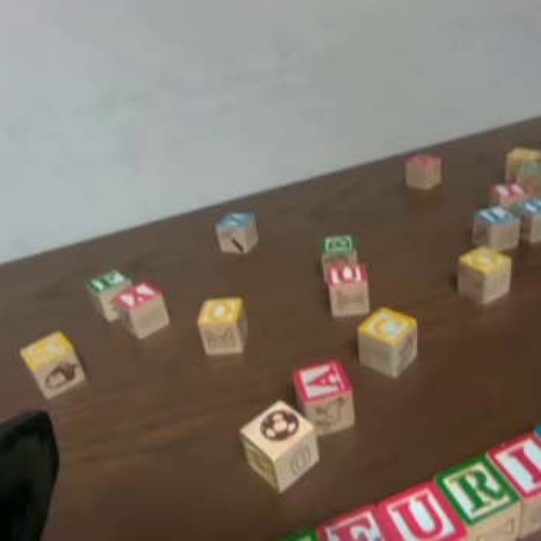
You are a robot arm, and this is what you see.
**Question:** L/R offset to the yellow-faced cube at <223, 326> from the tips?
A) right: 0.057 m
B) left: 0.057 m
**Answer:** B) left: 0.057 m

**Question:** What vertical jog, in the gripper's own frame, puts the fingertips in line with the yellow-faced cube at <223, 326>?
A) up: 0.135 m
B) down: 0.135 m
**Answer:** B) down: 0.135 m

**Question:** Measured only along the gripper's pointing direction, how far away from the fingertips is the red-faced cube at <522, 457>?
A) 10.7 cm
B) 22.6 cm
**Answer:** A) 10.7 cm

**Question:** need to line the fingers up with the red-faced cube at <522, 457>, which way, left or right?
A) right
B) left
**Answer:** A) right

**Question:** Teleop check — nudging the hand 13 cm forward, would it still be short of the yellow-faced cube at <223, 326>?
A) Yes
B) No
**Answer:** A) Yes

